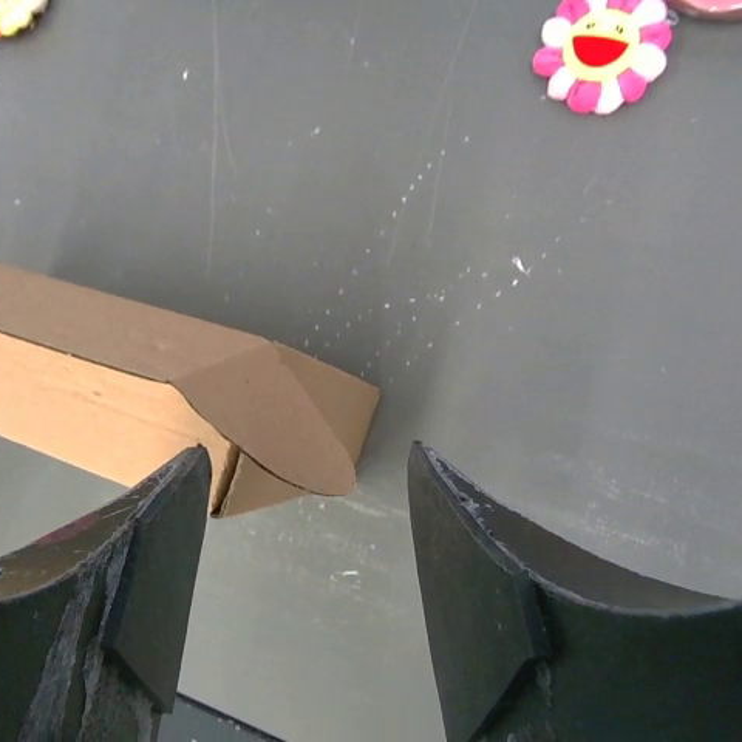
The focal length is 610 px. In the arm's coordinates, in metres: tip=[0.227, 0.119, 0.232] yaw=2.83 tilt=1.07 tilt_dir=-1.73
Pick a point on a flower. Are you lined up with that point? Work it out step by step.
Flower: pixel (599, 57)
Spot straight below the gripper: (410, 472)
Error right in the picture ≈ 0.116 m
Error up in the picture ≈ 0.232 m
Picture right, in the arm's axes = (cos(yaw), sin(yaw)) = (cos(2.83), sin(2.83)) = (-0.952, 0.307)
Picture up, in the arm's axes = (-sin(yaw), cos(yaw)) = (-0.307, -0.952)
Move = error right × picture right + error up × picture up = 0.116 × (-0.952, 0.307) + 0.232 × (-0.307, -0.952) = (-0.182, -0.185) m
Goal = tip + move = (0.227, 0.119) + (-0.182, -0.185) = (0.045, -0.066) m
Length of the move = √((-0.182)² + (-0.185)²) = 0.260 m
Lined up (within 0.02 m)? 0.260 ≥ 0.02, so no
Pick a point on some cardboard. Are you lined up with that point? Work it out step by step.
Cardboard: pixel (104, 382)
Spot straight below the gripper: (410, 472)
Error right in the picture ≈ -0.072 m
Error up in the picture ≈ 0.024 m
Picture right, in the arm's axes = (cos(yaw), sin(yaw)) = (cos(2.83), sin(2.83)) = (-0.952, 0.307)
Picture up, in the arm's axes = (-sin(yaw), cos(yaw)) = (-0.307, -0.952)
Move = error right × picture right + error up × picture up = -0.072 × (-0.952, 0.307) + 0.024 × (-0.307, -0.952) = (0.061, -0.045) m
Goal = tip + move = (0.227, 0.119) + (0.061, -0.045) = (0.288, 0.074) m
Length of the move = √(0.061² + (-0.045)²) = 0.076 m
Lined up (within 0.02 m)? 0.076 ≥ 0.02, so no
